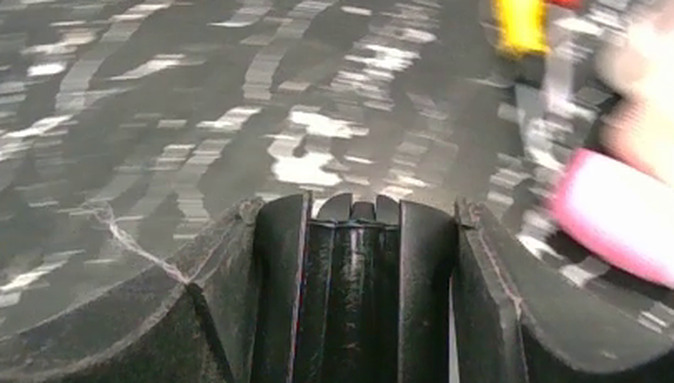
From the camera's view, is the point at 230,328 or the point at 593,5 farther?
the point at 593,5

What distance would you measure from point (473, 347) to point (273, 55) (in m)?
0.279

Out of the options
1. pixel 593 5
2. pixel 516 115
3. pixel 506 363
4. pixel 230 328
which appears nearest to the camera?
pixel 506 363

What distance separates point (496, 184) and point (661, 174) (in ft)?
0.259

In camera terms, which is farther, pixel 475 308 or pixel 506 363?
pixel 475 308

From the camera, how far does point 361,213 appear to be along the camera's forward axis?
0.491 feet

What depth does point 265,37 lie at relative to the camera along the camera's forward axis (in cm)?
38.3

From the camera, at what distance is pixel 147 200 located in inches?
13.46

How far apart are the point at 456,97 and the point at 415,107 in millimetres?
24

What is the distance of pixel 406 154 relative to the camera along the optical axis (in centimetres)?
36.3

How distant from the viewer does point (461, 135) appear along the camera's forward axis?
0.370 metres

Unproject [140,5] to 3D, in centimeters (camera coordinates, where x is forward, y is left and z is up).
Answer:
(38.3, 10.3, 9.9)

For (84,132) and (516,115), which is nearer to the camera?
(84,132)

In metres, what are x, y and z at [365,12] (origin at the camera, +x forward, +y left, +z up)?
(0.395, -0.016, 0.100)

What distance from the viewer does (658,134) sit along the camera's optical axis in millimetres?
334

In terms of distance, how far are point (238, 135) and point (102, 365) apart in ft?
0.960

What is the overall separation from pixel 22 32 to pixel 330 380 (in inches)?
12.15

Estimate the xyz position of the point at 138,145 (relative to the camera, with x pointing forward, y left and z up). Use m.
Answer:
(0.352, 0.094, 0.023)

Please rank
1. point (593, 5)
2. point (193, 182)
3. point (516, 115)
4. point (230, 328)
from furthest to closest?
point (593, 5), point (516, 115), point (193, 182), point (230, 328)

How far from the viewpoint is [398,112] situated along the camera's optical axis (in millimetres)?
372

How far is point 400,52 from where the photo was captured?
1.269 feet

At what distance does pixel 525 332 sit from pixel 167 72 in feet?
1.037

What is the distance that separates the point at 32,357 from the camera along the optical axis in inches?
2.85
